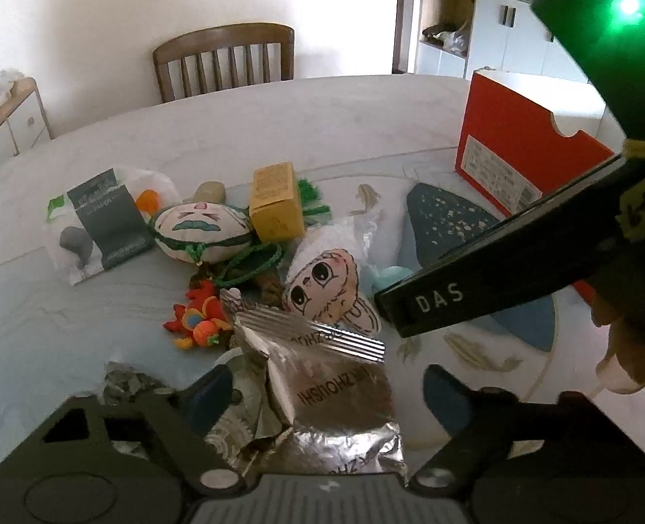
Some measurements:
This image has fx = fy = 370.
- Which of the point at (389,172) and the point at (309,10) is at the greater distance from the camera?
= point at (309,10)
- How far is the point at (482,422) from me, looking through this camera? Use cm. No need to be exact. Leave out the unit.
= 7
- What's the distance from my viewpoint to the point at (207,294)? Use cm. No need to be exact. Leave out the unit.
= 21
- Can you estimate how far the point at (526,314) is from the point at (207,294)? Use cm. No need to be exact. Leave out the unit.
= 21
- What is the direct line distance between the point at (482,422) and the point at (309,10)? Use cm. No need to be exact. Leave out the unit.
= 135
